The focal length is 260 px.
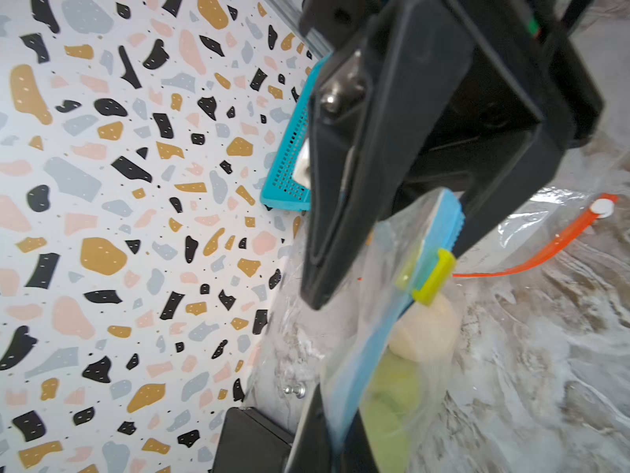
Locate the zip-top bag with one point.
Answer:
[371,348]

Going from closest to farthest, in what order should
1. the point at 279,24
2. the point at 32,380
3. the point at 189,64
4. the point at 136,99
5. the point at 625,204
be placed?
the point at 625,204 → the point at 32,380 → the point at 136,99 → the point at 189,64 → the point at 279,24

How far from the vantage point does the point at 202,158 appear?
1.875 ft

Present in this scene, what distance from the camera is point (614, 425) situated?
0.188 metres

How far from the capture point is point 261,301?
63.6 centimetres

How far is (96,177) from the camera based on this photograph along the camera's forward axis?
0.477 meters

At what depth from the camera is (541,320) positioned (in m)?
0.245

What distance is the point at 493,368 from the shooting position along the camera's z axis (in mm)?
261

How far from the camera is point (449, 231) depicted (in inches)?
2.60

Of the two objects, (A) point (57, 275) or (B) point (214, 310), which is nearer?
(A) point (57, 275)

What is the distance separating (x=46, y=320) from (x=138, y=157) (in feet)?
0.913

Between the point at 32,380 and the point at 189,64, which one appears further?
the point at 189,64

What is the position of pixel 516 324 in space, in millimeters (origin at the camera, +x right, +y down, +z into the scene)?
(212, 87, 260)

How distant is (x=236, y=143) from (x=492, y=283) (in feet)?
1.813

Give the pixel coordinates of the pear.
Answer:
(392, 393)

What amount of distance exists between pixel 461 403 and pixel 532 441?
6.4 centimetres

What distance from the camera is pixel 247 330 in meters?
0.614

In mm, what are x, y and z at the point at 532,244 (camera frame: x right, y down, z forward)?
(241, 8, 274)

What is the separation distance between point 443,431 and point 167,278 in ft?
1.664
